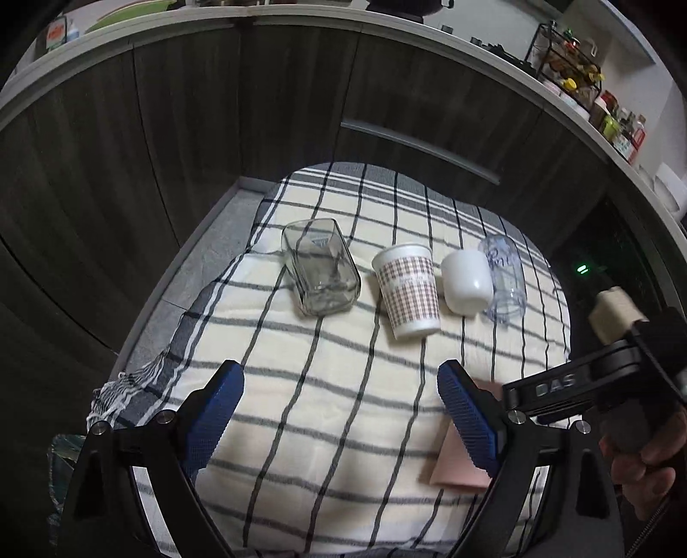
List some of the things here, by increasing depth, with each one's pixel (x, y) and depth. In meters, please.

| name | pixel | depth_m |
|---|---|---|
| clear glass cup | [326, 280] | 0.250 |
| checkered paper cup | [405, 273] | 0.267 |
| white cup | [466, 277] | 0.288 |
| clear glass cup | [508, 304] | 0.336 |

